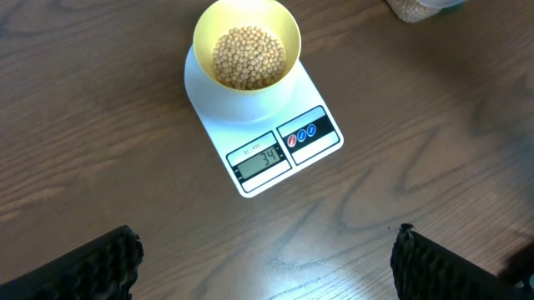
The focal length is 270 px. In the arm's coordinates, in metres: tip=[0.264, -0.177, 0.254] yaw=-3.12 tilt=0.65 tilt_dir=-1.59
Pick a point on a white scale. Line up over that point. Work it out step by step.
White scale: pixel (268, 148)
Spot straight below the gripper: (262, 214)
Gap right in the picture ~ 0.007 m
Gap up in the picture ~ 0.082 m
Picture right, in the arm's axes = (cos(yaw), sin(yaw)) = (cos(-3.12), sin(-3.12)) = (-1.000, -0.022)
Picture up, in the arm's axes = (-sin(yaw), cos(yaw)) = (0.022, -1.000)
Move = gap right * picture right + gap up * picture up = 0.007 * (-1.000, -0.022) + 0.082 * (0.022, -1.000) = (-0.005, -0.082) m
Goal = tip + move = (0.264, -0.177) + (-0.005, -0.082) = (0.259, -0.259) m
Length of the move = sqrt((-0.005)**2 + (-0.082)**2) = 0.082 m
Lined up to begin with (within 0.02 m)? 0.082 >= 0.02, so no
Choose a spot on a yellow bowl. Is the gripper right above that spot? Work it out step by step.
Yellow bowl: pixel (230, 13)
Spot straight below the gripper: (262, 214)
Gap right in the picture ~ -0.041 m
Gap up in the picture ~ 0.236 m
Picture right, in the arm's axes = (cos(yaw), sin(yaw)) = (cos(-3.12), sin(-3.12)) = (-1.000, -0.022)
Picture up, in the arm's axes = (-sin(yaw), cos(yaw)) = (0.022, -1.000)
Move = gap right * picture right + gap up * picture up = -0.041 * (-1.000, -0.022) + 0.236 * (0.022, -1.000) = (0.046, -0.235) m
Goal = tip + move = (0.264, -0.177) + (0.046, -0.235) = (0.310, -0.412) m
Length of the move = sqrt(0.046**2 + (-0.235)**2) = 0.239 m
Lined up (within 0.02 m)? 0.239 >= 0.02, so no
